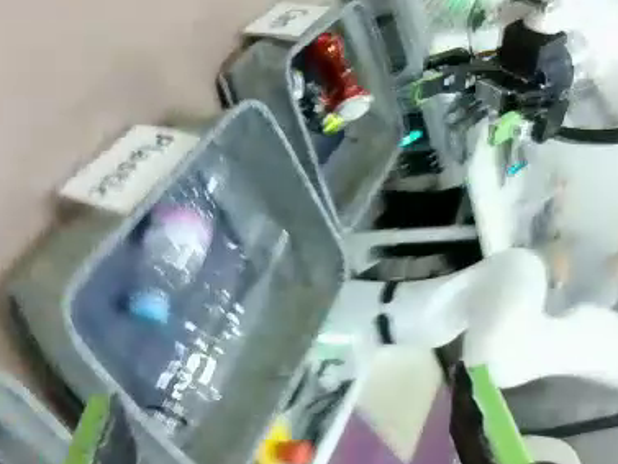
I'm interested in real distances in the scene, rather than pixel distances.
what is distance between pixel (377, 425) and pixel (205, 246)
71.2 centimetres.
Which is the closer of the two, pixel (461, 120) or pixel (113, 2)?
Pixel (113, 2).
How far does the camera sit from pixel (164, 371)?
51.4 centimetres.
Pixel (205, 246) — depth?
50.1 centimetres.
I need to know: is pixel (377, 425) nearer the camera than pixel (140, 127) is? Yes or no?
No.
